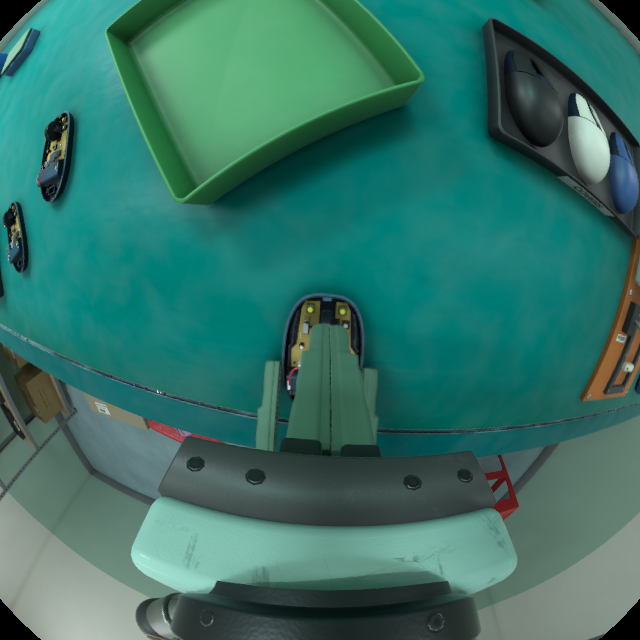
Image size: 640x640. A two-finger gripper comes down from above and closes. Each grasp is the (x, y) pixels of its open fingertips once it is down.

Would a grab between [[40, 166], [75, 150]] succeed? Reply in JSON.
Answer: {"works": true}

